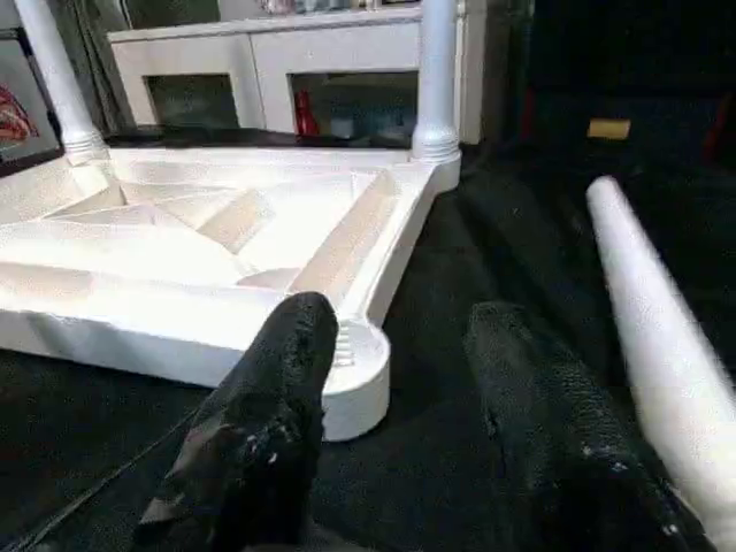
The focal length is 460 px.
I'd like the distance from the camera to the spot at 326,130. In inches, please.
30.0 inches
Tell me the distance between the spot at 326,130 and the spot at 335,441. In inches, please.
25.4 inches
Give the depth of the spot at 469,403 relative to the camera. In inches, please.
8.7 inches
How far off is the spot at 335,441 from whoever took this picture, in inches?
8.3 inches
